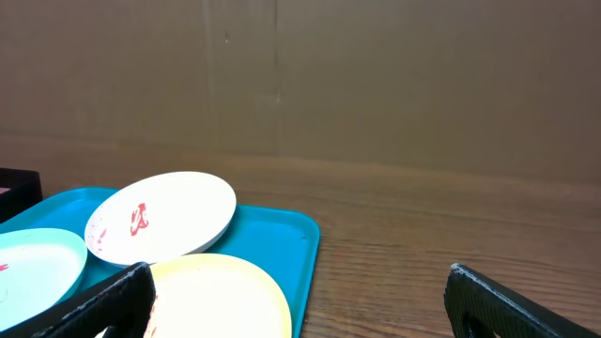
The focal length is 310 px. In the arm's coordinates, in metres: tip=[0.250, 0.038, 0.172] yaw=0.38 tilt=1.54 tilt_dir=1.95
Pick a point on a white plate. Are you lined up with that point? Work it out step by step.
White plate: pixel (163, 217)
Going straight down, the gripper lands: below the image
Offset right in the image ≈ -0.183 m
Offset up in the image ≈ 0.272 m
Image right, in the arm's axes = (cos(yaw), sin(yaw)) = (cos(0.38), sin(0.38)) = (0.929, 0.371)
Image up, in the arm's axes = (-sin(yaw), cos(yaw)) = (-0.371, 0.929)
Move = offset right × image right + offset up × image up = -0.183 × (0.929, 0.371) + 0.272 × (-0.371, 0.929) = (-0.271, 0.185) m
New position = tip + move = (0.250, 0.038) + (-0.271, 0.185) = (-0.021, 0.223) m
Distance to move = √((-0.271)² + 0.185²) = 0.328 m
Lined up (within 0.02 m)? 0.328 ≥ 0.02, so no
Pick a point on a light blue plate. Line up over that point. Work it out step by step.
Light blue plate: pixel (42, 253)
Going straight down, the gripper lands: below the image
Offset right in the image ≈ -0.303 m
Offset up in the image ≈ 0.206 m
Image right, in the arm's axes = (cos(yaw), sin(yaw)) = (cos(0.38), sin(0.38)) = (0.929, 0.371)
Image up, in the arm's axes = (-sin(yaw), cos(yaw)) = (-0.371, 0.929)
Move = offset right × image right + offset up × image up = -0.303 × (0.929, 0.371) + 0.206 × (-0.371, 0.929) = (-0.358, 0.079) m
New position = tip + move = (0.250, 0.038) + (-0.358, 0.079) = (-0.108, 0.117) m
Distance to move = √((-0.358)² + 0.079²) = 0.367 m
Lined up before moving (within 0.02 m)? 0.367 ≥ 0.02, so no
